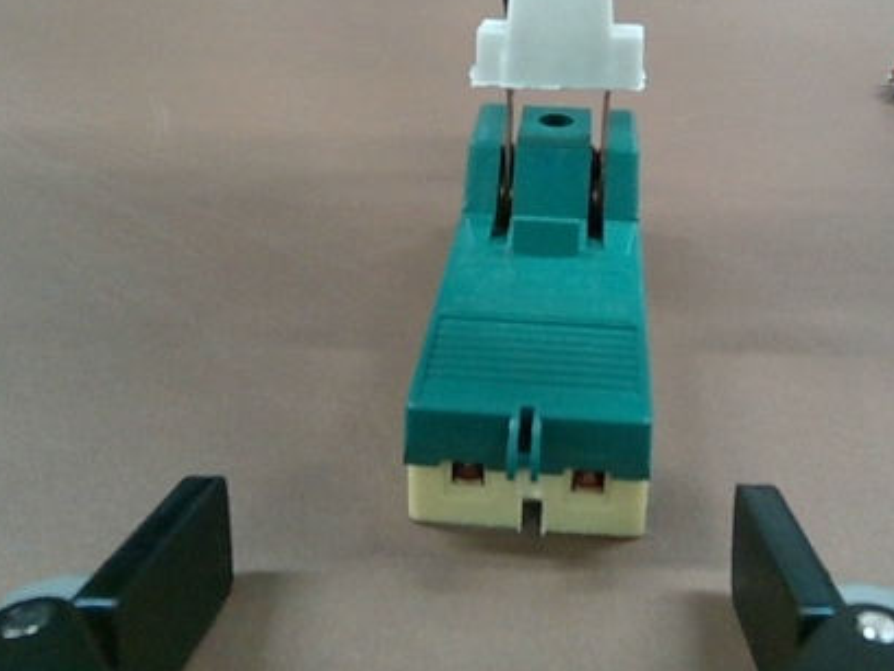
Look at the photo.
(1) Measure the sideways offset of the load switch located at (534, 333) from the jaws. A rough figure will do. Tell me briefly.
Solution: Roughly 1 centimeter right for the load switch located at (534, 333).
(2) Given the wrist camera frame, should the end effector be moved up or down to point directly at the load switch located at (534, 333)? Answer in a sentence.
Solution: Nudge it up.
